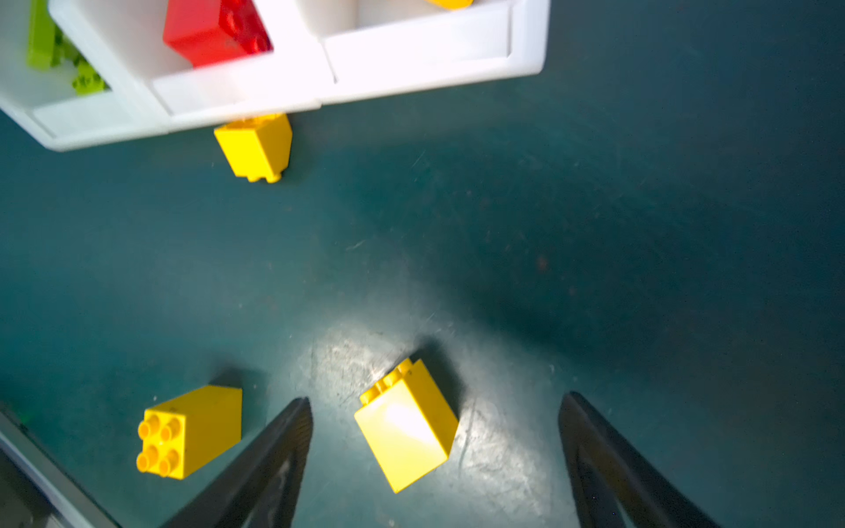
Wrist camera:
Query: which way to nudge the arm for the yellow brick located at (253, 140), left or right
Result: Left.
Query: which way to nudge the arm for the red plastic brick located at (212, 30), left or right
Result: Left.
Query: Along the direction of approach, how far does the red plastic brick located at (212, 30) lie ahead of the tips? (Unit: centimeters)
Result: 12.9 centimeters.
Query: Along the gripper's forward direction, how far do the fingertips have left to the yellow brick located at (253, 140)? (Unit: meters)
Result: 0.127 meters.
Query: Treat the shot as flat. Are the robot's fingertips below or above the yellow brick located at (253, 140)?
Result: Below.
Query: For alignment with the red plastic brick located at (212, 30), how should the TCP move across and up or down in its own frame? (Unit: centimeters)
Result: Left: 11.0 centimeters, then up: 11.2 centimeters.
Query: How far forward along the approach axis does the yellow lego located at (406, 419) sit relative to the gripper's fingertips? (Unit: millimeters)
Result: 30 millimeters.
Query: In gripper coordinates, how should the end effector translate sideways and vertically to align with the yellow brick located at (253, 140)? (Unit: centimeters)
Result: Left: 10.1 centimeters, then up: 6.0 centimeters.
